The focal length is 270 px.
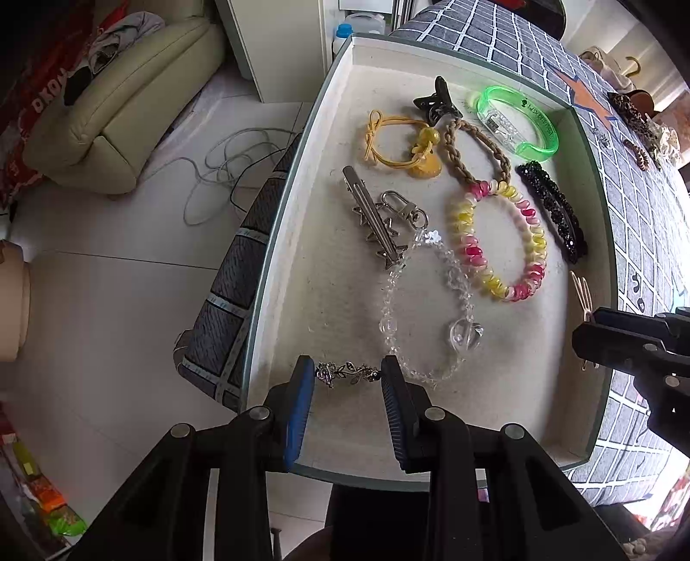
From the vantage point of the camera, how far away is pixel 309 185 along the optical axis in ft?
0.48

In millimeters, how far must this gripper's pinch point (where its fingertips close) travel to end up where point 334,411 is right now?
29

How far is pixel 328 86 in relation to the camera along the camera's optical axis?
13.1 centimetres

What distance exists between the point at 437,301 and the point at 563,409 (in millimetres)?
133

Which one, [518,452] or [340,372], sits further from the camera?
[340,372]

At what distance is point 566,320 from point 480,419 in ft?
0.30

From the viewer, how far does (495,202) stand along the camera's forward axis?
148 mm

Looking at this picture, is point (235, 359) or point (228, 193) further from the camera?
point (228, 193)

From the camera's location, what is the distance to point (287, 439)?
7.2cm

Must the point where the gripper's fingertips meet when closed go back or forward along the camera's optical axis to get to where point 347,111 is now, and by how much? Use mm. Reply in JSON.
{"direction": "forward", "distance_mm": 31}

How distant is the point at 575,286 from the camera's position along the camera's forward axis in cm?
13.7

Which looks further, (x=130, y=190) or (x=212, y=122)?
(x=212, y=122)

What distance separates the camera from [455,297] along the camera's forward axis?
14.0 centimetres

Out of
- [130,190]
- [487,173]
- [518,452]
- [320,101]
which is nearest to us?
[518,452]

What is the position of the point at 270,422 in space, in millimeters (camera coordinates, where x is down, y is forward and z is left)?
(41, 76, 25)

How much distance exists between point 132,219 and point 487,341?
1.15m

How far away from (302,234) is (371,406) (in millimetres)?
103

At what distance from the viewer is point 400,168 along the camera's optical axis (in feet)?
0.47

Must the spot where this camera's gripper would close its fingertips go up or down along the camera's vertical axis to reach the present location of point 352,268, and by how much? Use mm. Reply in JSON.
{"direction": "up", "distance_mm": 49}

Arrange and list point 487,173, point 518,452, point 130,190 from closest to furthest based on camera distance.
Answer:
point 518,452
point 487,173
point 130,190

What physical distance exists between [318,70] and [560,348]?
38.59 inches

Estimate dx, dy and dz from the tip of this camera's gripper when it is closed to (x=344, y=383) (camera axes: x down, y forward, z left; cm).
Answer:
(1.2, 0.6, 0.1)

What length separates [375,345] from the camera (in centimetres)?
13.9

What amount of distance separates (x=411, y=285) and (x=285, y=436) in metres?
0.10

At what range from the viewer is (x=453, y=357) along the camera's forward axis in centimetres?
13.7

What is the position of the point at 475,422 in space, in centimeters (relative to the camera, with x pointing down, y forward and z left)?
(7.5, 13.2, -7.6)

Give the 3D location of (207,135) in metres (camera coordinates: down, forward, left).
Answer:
(-0.623, 0.797, 0.547)
